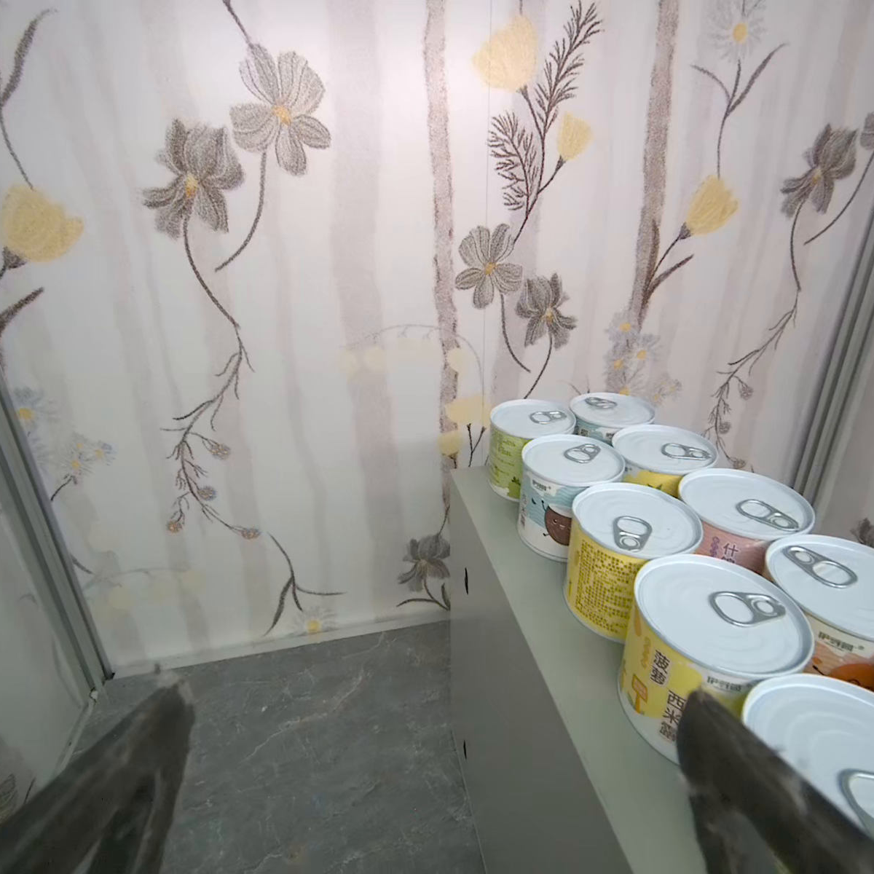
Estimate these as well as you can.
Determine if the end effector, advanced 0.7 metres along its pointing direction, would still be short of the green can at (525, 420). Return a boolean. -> false
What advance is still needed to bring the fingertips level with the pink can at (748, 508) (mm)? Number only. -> 192
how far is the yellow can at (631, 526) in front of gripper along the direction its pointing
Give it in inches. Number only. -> 7.0
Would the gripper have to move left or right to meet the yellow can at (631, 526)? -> right
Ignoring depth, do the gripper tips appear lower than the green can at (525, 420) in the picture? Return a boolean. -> true
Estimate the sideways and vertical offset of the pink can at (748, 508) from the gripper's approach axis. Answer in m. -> right: 0.203, down: 0.091
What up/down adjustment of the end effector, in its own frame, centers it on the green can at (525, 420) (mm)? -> down: 96
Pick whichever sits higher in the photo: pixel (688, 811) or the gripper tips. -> the gripper tips
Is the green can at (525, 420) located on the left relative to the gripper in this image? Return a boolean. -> false
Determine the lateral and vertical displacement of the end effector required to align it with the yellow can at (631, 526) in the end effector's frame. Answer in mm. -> right: 124, down: 92
